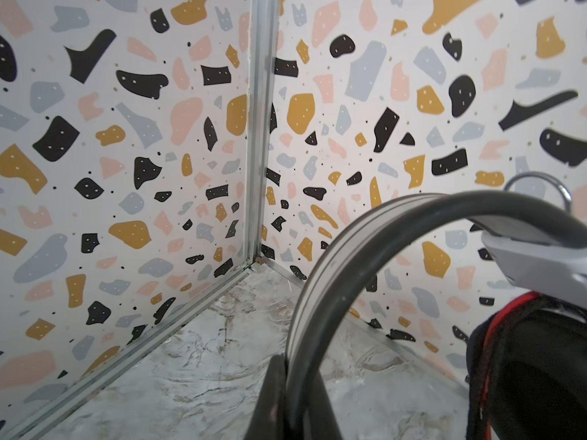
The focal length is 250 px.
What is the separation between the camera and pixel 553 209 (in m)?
0.075

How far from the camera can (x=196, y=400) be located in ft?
1.144

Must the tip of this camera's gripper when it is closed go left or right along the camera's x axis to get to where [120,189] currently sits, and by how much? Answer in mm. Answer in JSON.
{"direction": "left", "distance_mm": 239}

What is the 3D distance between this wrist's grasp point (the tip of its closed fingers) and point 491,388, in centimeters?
10.6

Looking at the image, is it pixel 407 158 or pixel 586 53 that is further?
pixel 407 158

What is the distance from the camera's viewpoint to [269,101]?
461 mm

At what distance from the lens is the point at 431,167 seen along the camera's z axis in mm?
354

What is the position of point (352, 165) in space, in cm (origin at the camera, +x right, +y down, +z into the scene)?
(10.0, -8.4, 42.1)

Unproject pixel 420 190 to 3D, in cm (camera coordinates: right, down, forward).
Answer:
(19.4, -4.0, 37.3)

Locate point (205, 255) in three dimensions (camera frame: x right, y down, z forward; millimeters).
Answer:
(-187, 72, 524)

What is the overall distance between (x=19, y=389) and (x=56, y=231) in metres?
0.216

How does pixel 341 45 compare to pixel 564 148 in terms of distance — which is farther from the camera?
pixel 341 45

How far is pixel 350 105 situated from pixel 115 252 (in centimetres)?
41.2

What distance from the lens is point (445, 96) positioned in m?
0.319

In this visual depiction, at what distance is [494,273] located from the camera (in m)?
0.353

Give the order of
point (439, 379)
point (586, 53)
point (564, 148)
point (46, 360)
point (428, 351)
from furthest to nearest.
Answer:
point (428, 351), point (439, 379), point (46, 360), point (564, 148), point (586, 53)

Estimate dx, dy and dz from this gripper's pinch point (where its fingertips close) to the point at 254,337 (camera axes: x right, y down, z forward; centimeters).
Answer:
(-7.0, 14.5, 34.7)

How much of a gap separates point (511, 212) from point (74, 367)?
1.817ft

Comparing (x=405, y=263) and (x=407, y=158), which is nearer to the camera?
(x=407, y=158)

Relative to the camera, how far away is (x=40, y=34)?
24.5 centimetres

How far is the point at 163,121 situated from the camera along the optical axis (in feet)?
1.176

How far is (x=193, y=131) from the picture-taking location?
400 millimetres

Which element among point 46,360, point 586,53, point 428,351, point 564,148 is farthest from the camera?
point 428,351

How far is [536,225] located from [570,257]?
16 mm

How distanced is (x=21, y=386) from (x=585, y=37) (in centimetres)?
75.3

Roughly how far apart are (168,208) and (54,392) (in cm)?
30.7

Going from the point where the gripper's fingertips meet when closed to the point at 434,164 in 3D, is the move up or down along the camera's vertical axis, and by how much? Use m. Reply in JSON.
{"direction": "up", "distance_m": 0.128}
